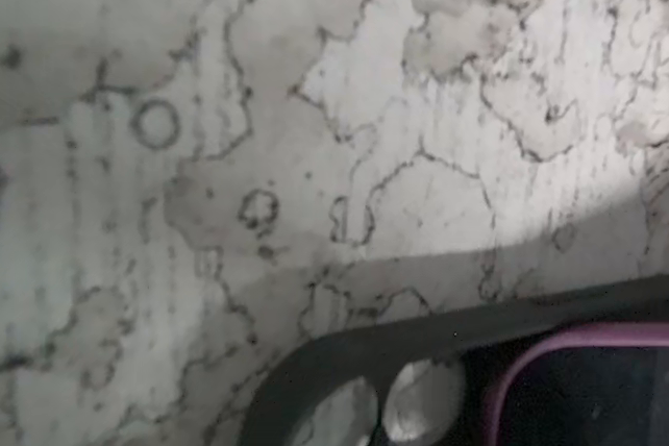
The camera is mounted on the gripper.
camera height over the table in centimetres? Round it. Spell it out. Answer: Eight centimetres.
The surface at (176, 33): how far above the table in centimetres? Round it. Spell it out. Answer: Zero centimetres.
